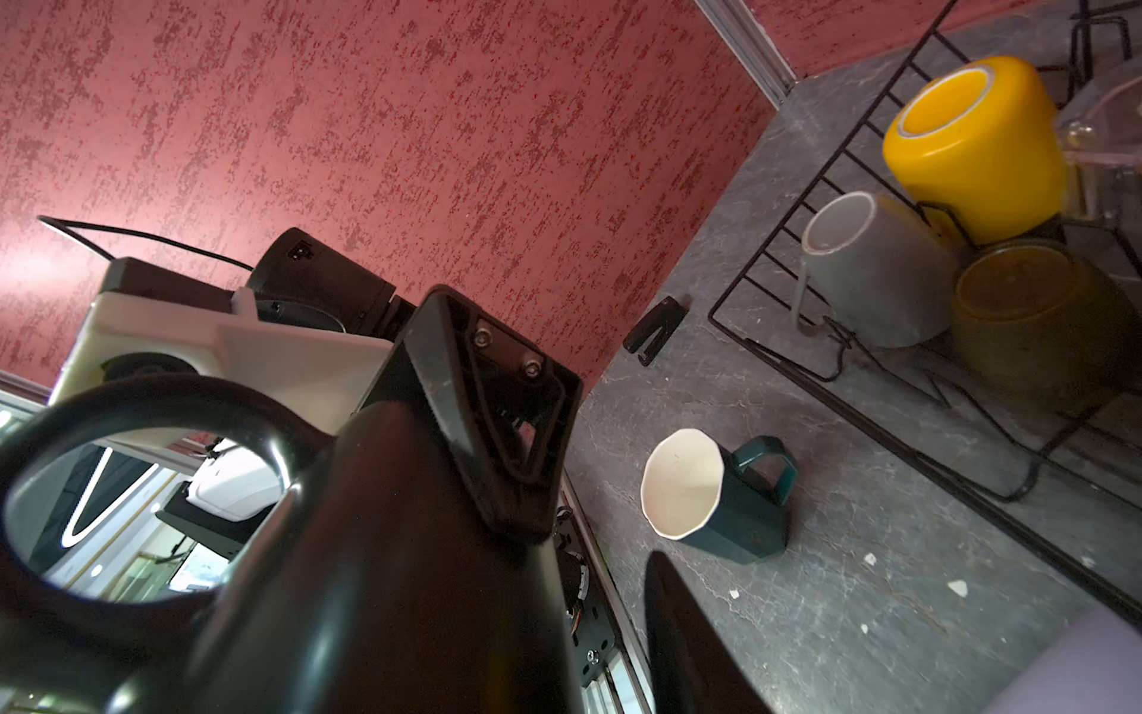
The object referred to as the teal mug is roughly twelve centimetres long.
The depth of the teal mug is thirty-six centimetres.
